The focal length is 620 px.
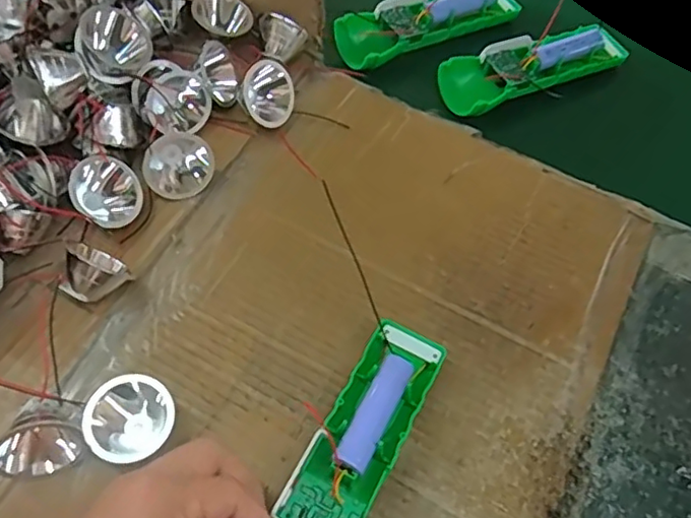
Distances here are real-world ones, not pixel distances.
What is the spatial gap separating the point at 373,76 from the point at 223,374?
0.246 meters

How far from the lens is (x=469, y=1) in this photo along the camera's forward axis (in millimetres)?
472

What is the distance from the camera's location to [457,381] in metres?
0.355

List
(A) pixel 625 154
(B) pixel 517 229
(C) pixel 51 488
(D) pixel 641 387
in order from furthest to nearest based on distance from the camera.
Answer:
(A) pixel 625 154 → (B) pixel 517 229 → (D) pixel 641 387 → (C) pixel 51 488

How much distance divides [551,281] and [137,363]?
0.251 metres

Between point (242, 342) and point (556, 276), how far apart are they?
0.643 ft

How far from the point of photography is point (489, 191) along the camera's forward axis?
1.351ft

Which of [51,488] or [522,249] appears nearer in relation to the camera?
[51,488]

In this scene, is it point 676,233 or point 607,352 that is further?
point 676,233

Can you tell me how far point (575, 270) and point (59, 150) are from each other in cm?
32.4

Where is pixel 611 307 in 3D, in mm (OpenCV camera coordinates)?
(161, 29, 375)

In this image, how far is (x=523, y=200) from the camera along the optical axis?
1.339 feet

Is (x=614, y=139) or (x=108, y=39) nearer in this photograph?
(x=108, y=39)

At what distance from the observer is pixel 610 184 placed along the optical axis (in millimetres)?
433

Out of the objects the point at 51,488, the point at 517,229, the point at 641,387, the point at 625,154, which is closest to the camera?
the point at 51,488

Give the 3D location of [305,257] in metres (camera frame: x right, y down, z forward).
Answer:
(-0.025, -0.001, 0.386)

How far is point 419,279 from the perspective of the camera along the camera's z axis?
0.384 m

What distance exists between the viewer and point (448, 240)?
0.397m

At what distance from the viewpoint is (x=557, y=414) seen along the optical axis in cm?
34.6

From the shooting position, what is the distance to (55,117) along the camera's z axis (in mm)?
366

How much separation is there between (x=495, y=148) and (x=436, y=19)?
115 mm

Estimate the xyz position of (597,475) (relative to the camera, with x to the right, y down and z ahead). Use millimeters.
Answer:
(137, 118, 337)

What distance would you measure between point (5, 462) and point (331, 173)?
0.816ft
